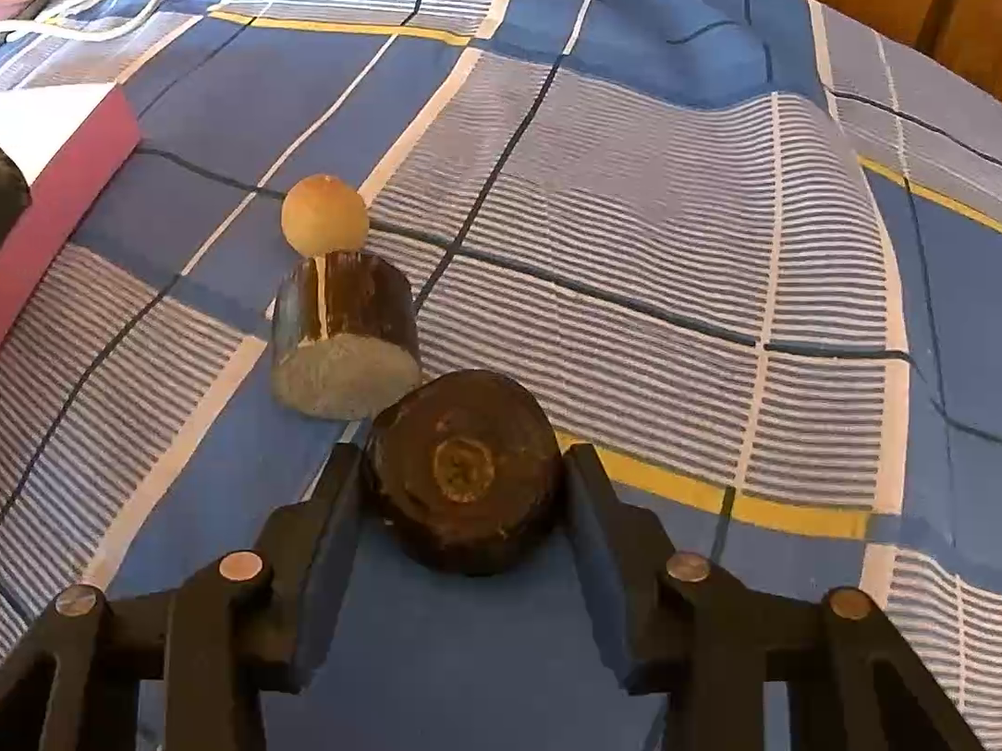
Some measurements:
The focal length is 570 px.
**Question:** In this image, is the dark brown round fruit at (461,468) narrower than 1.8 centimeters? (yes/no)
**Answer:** no

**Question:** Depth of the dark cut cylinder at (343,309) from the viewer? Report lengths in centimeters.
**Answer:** 11.7 centimeters

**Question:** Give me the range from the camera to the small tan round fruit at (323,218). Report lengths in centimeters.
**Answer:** 15.7 centimeters

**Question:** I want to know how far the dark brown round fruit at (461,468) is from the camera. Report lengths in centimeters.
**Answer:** 10.7 centimeters

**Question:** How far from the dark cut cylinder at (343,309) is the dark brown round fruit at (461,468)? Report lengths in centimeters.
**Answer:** 4.1 centimeters

